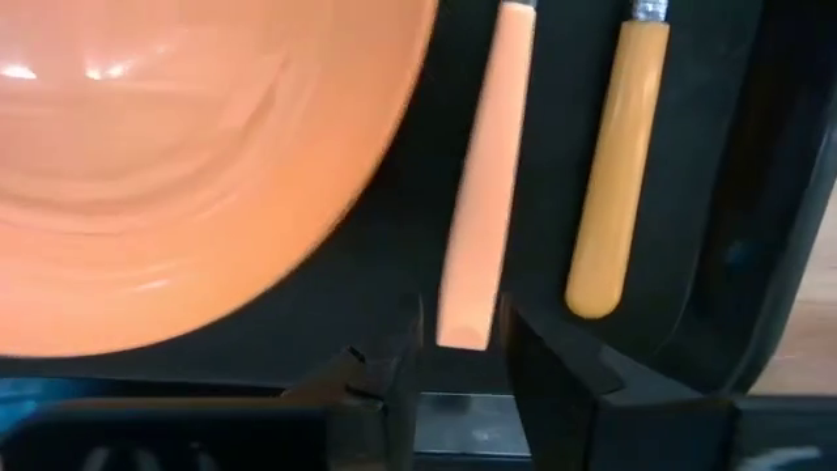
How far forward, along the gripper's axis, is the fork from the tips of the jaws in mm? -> About 29 mm, forward only.
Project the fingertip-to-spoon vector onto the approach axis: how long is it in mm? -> 39 mm in the pointing direction.
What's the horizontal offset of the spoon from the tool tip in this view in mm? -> That's 50 mm right.
